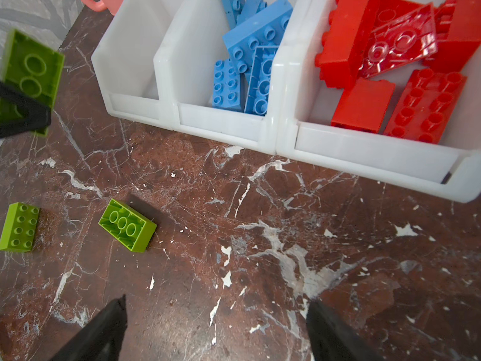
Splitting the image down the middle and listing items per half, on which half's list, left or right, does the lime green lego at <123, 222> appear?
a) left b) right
a)
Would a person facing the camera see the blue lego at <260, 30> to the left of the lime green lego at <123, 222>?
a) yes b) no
a)
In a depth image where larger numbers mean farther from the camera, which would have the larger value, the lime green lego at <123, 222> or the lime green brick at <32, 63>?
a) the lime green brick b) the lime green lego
b)
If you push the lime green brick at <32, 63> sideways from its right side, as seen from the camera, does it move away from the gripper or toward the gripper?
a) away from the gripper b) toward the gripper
a)
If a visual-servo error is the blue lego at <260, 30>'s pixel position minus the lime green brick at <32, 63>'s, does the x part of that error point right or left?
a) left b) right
b)
